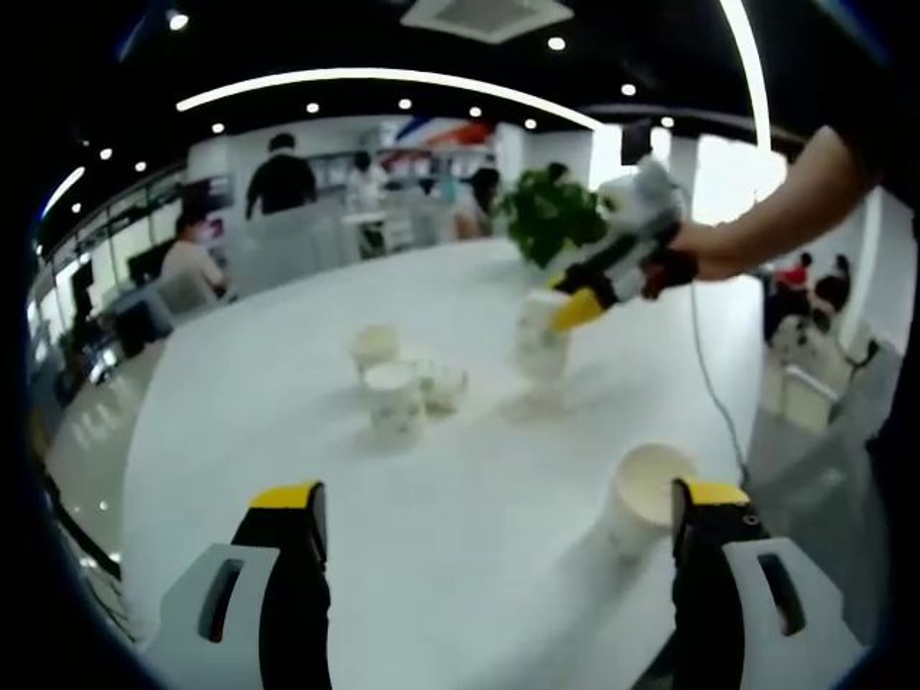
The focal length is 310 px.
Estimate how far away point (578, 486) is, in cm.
28.1
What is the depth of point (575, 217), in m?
0.652
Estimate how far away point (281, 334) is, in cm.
55.1
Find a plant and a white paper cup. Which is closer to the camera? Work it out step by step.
Plant: pixel (551, 214), depth: about 63.9 cm
White paper cup: pixel (391, 384), depth: about 29.1 cm
Comparison: 29.1 < 63.9
Closer: white paper cup
